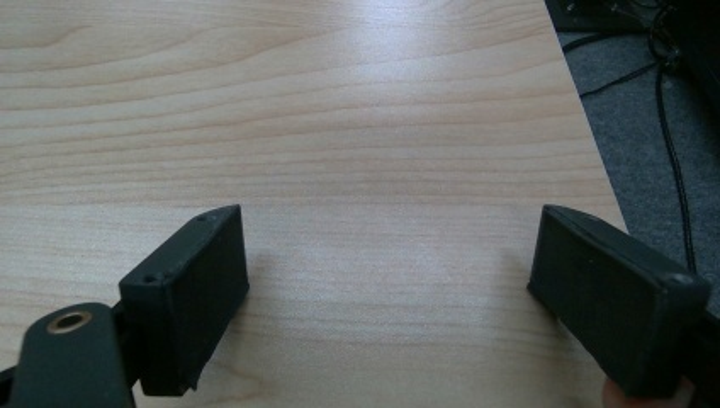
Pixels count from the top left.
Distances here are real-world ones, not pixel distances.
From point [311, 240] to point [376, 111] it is 5.4 centimetres.
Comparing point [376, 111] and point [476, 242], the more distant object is point [376, 111].
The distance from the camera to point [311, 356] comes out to 9.4 centimetres.
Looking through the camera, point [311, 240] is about 10.9 centimetres away.
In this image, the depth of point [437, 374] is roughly 9.2 centimetres.
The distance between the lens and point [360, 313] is 9.9 centimetres.
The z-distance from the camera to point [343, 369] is 9.2 centimetres.
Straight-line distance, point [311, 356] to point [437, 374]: 3.2 centimetres.
